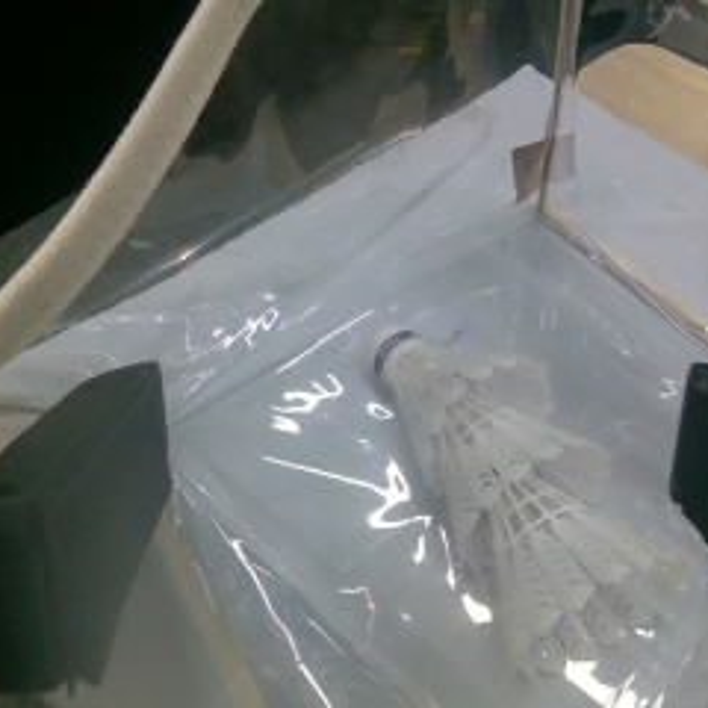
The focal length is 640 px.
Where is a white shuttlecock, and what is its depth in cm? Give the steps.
Position in the image: (585, 576)
Edge pixels: (459, 352), (612, 642)
Span in the image = sqrt((612 - 459)^2 + (642 - 352)^2) = 328 px
True span ≈ 12.4 cm
Depth = focal length * true span / span in the image = 640 * 12.4 / 328 = 24.2 cm
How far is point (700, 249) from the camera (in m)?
0.309
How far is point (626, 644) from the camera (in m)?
0.221
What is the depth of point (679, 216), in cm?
32.1
